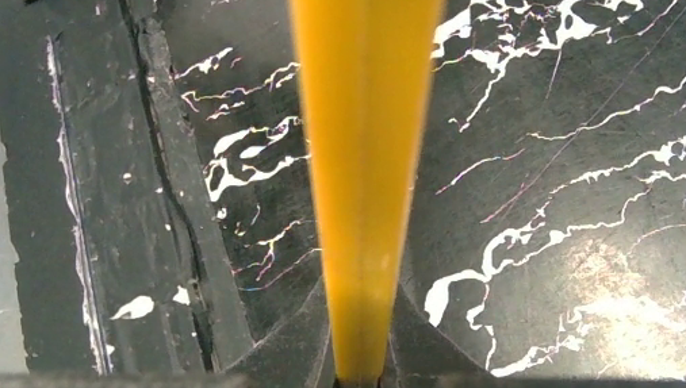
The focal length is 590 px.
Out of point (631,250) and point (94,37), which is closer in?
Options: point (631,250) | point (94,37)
point (631,250)

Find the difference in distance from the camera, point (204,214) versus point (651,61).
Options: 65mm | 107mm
65mm

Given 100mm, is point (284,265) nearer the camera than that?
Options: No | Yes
No

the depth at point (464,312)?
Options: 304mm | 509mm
304mm

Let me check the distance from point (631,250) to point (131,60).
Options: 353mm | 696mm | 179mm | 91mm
353mm

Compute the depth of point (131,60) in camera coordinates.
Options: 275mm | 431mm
431mm

